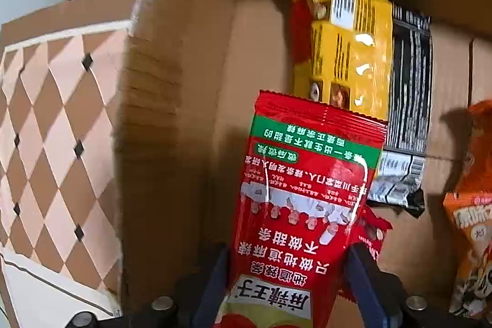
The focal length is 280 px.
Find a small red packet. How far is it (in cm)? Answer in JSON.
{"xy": [311, 159], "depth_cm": 10.8}
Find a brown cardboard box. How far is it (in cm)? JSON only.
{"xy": [209, 44], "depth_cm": 16.1}
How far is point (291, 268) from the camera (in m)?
0.108
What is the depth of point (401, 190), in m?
0.186
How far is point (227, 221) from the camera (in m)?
0.207
